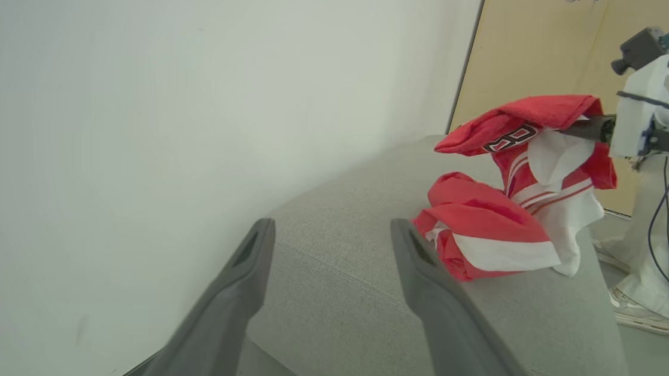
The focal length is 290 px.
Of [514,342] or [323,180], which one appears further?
[323,180]

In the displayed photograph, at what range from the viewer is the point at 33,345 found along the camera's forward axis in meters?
0.355

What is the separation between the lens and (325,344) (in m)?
0.386

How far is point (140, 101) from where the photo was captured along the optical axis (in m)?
0.370

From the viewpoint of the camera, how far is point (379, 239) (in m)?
0.412

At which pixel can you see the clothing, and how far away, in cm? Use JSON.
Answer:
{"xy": [497, 229], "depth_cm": 31.1}

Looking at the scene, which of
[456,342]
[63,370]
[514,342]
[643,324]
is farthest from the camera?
[643,324]

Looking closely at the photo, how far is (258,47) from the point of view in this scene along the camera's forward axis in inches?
18.98

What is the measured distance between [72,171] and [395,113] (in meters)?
0.910

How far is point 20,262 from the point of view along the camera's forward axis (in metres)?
0.320

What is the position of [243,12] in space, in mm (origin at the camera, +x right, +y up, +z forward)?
(-138, 267, 439)

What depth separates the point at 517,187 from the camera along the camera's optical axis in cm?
36.8

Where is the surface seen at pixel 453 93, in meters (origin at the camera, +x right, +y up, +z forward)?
(0.639, 0.507, 1.550)

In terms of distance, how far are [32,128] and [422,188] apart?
0.560 metres

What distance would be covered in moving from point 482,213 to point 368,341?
0.201 metres

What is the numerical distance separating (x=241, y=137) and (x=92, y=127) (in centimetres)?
22.1

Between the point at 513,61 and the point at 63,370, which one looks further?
the point at 513,61

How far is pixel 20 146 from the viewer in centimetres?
28.9
